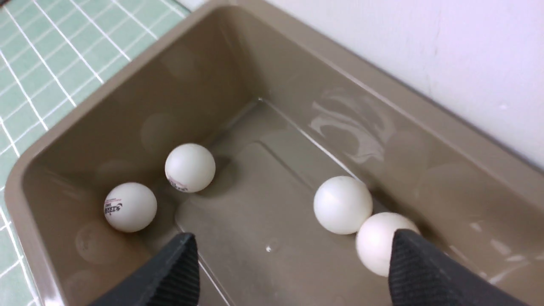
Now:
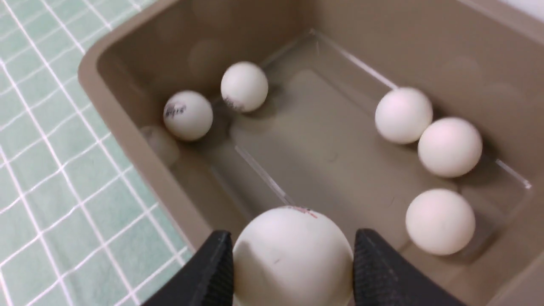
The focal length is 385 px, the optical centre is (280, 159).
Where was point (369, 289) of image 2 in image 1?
on the gripper
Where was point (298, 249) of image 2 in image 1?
out of view
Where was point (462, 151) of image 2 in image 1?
hidden
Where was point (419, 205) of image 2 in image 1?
out of view
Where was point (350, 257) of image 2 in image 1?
on the gripper
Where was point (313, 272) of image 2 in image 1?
out of view
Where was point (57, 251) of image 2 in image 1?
out of view
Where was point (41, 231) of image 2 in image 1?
out of view
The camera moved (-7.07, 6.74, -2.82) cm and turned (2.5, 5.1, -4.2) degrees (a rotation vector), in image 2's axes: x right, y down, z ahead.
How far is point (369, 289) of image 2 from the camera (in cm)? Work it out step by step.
Match in image 1: it moves with the camera, so can't triangulate
Depth by eye ≈ 9.9 cm
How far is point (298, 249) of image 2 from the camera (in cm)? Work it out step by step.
Match in image 1: out of view, so can't triangulate
Depth by eye ≈ 11.0 cm
